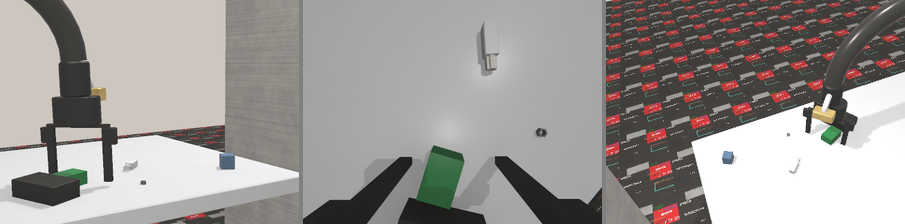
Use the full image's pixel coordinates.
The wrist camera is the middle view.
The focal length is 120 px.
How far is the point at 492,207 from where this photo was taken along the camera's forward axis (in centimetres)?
14.0

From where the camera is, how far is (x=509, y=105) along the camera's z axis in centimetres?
14.0

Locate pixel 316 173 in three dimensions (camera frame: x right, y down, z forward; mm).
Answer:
(-160, 72, 135)

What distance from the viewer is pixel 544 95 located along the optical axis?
5.54 inches

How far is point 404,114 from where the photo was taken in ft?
0.450

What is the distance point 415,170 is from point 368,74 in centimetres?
12.8

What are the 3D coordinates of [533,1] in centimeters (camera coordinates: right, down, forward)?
(9.8, -13.3, 14.0)

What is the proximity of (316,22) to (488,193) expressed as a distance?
286 millimetres

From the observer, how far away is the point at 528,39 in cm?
14.0

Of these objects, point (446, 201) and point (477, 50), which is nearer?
point (446, 201)

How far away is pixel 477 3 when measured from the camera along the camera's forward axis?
138 millimetres

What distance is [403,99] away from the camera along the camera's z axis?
0.449 ft

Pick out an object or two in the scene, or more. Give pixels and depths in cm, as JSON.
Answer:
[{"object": "plug", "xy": [490, 44], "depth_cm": 12.4}, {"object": "nut", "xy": [543, 132], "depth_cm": 13.9}, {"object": "block", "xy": [441, 177], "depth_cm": 11.6}]

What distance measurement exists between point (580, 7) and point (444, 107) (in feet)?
0.679

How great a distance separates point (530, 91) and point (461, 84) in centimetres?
8.4

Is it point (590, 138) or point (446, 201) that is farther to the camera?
point (590, 138)

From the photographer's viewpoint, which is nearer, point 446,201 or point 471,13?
point 446,201

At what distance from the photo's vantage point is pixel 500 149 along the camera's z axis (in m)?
0.140
